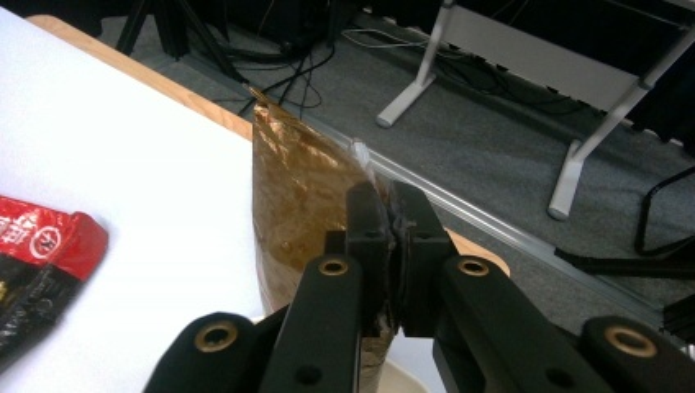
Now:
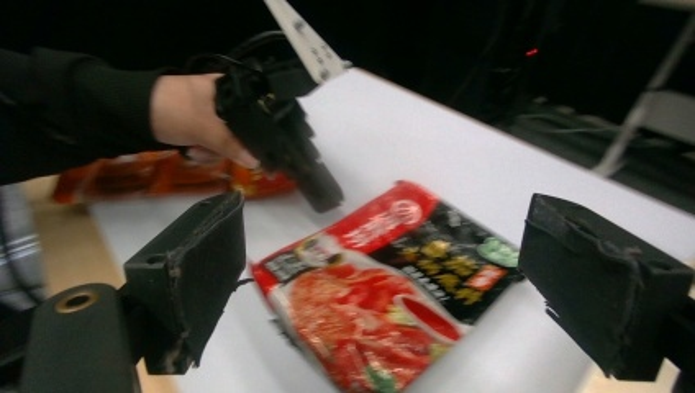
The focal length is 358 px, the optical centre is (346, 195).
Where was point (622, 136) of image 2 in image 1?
[428, 53]
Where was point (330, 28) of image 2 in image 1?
out of view
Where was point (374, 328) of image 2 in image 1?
out of view
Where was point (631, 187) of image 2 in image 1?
[440, 101]
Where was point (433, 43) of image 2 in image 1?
out of view
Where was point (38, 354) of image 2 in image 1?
on the gripper
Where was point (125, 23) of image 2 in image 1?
out of view
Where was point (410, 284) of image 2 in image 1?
out of view
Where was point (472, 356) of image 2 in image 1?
out of view
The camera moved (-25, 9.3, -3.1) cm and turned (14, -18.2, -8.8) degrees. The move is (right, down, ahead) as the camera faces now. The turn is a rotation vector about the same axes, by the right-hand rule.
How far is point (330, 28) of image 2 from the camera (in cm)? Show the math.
In image 1: out of view, so can't triangulate
Estimated depth: about 154.3 cm
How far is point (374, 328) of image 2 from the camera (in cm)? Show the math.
In image 1: out of view, so can't triangulate
Estimated depth: about 24.4 cm
